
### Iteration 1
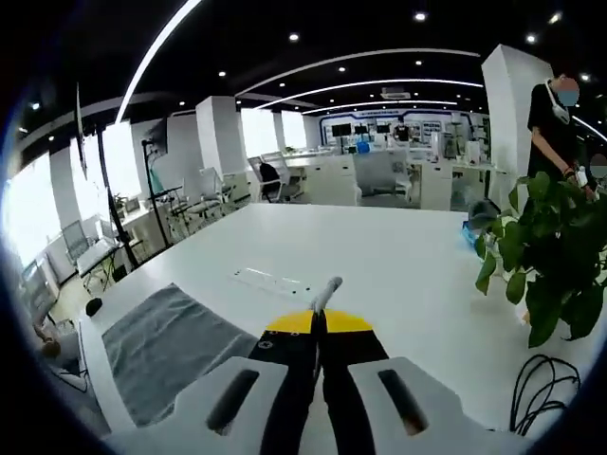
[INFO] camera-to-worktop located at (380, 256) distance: 1.8 ft

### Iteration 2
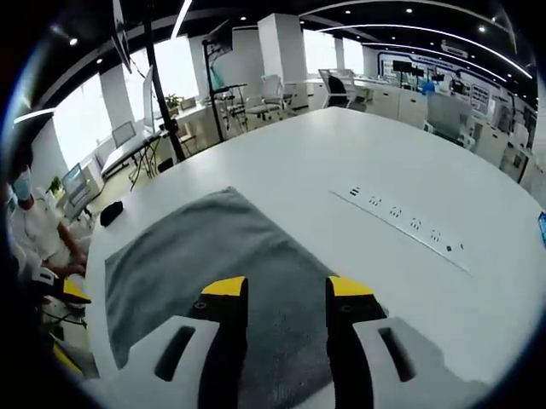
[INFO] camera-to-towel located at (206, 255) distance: 0.8 ft
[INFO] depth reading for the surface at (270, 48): 10.2 ft
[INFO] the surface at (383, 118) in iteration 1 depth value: 17.7 ft
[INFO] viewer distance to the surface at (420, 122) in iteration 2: 5.1 ft
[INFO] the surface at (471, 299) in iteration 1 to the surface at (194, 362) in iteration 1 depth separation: 0.2 ft
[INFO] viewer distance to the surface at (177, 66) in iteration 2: 9.3 ft
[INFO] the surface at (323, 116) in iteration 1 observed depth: 19.0 ft
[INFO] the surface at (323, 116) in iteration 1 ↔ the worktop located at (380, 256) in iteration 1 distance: 20.7 ft
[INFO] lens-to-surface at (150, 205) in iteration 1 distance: 6.8 ft
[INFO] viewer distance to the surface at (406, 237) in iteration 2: 0.7 ft
